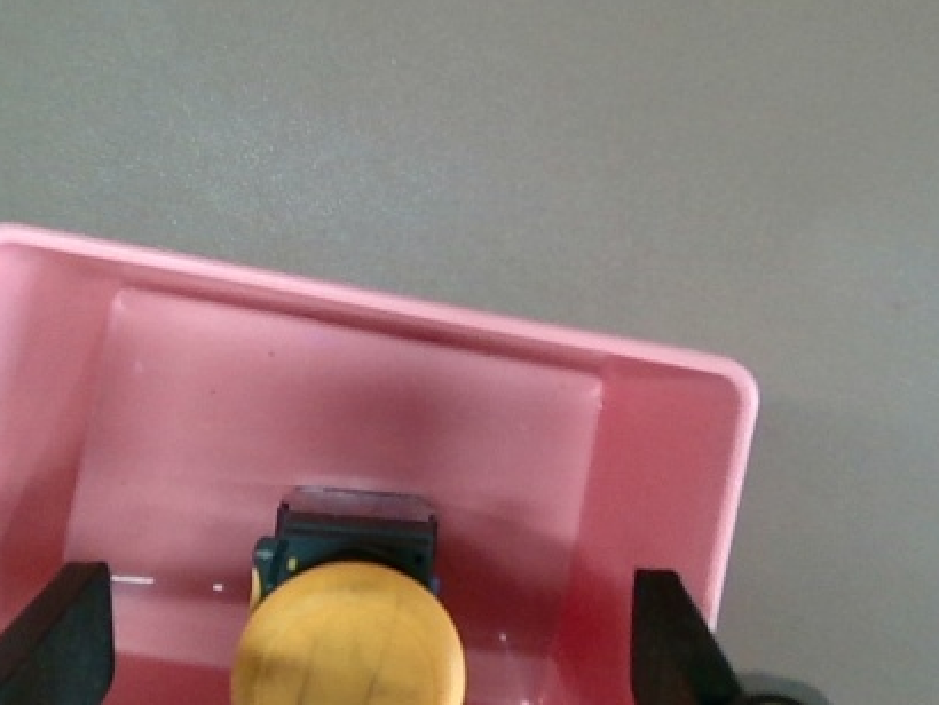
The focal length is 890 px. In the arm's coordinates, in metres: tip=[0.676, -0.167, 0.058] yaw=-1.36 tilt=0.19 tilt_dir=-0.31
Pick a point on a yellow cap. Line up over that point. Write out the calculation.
Yellow cap: at (349, 676)
Spot straight below the gripper: (380, 591)
Offset right in the picture ≈ -0.006 m
Offset up in the picture ≈ -0.008 m
Picture right, in the arm's axes = (cos(yaw), sin(yaw)) = (cos(-1.36), sin(-1.36)) = (0.209, -0.978)
Picture up, in the arm's axes = (-sin(yaw), cos(yaw)) = (0.978, 0.209)
Move = offset right · picture right + offset up · picture up = -0.006 · (0.209, -0.978) + (-0.008) · (0.978, 0.209) = (-0.009, 0.004) m
Goal = tip + move = (0.676, -0.167) + (-0.009, 0.004) = (0.667, -0.163) m
Distance to move = √((-0.009)² + 0.004²) = 0.010 m
Already lined up (within 0.02 m)? 0.010 < 0.02, so yes
